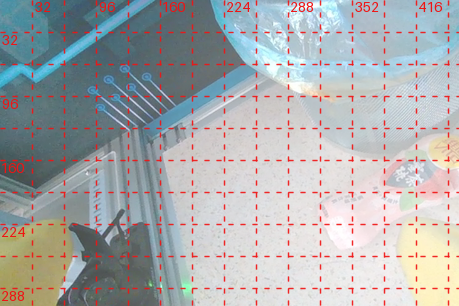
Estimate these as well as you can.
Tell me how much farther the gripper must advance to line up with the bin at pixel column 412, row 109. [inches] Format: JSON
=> {"result_in": 9.1}
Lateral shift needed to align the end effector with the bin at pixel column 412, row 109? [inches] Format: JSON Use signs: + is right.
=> {"right_in": 7.2}
